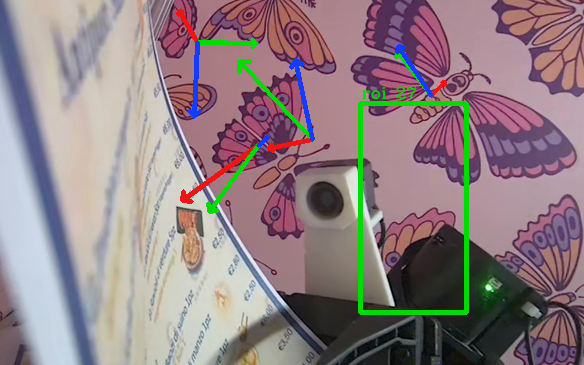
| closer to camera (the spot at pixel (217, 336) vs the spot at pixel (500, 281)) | The spot at pixel (217, 336). |
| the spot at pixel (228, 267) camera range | 22cm. |
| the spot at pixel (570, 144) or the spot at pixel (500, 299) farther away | The spot at pixel (570, 144). |
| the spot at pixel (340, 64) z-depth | 71cm. |
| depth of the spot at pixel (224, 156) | 73cm. |
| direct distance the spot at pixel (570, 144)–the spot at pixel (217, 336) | 64cm. |
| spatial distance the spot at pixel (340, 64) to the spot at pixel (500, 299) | 44cm. |
